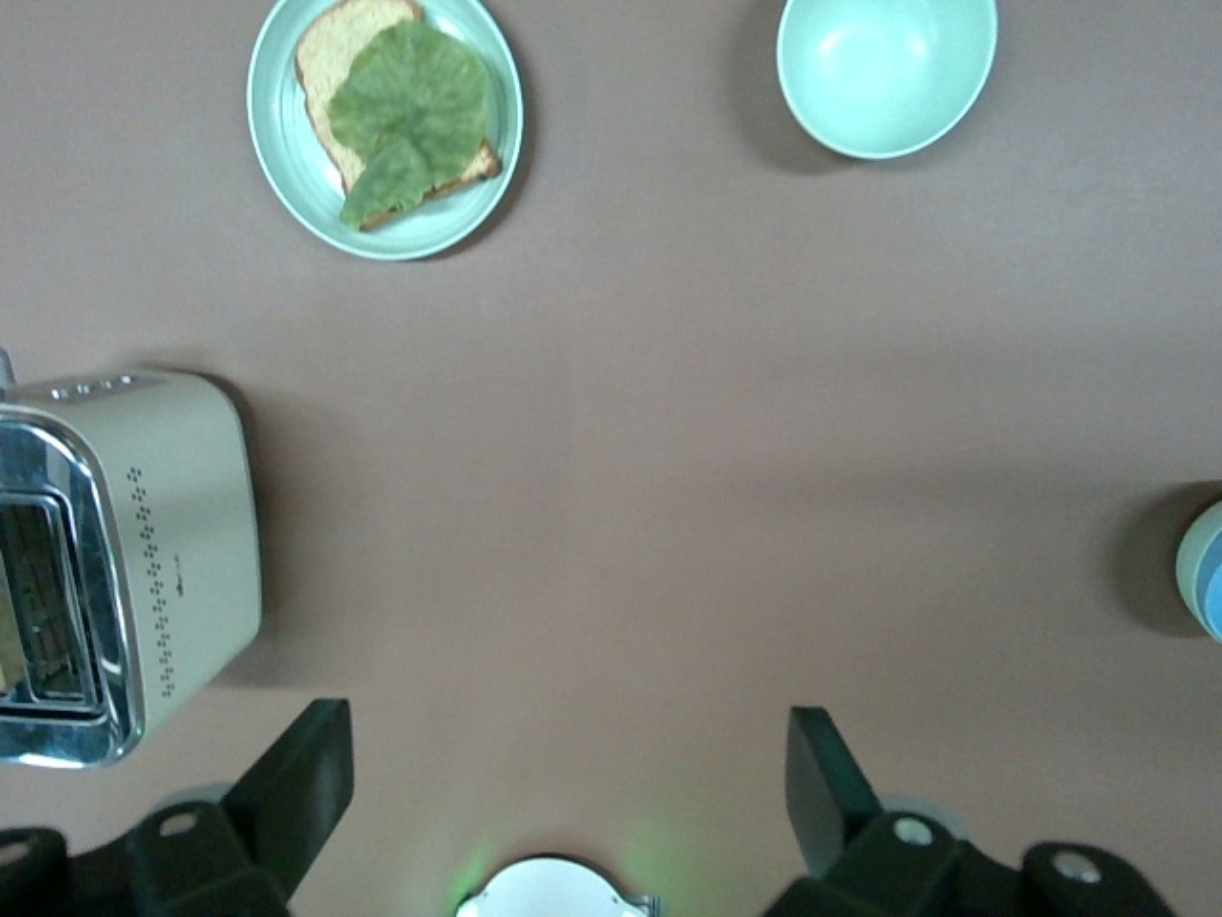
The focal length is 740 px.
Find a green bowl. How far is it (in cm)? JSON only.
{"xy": [881, 75], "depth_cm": 51.1}
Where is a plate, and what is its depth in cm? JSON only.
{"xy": [298, 170], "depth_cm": 54.4}
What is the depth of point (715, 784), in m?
0.675
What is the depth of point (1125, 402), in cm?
56.2
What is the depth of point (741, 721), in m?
0.655
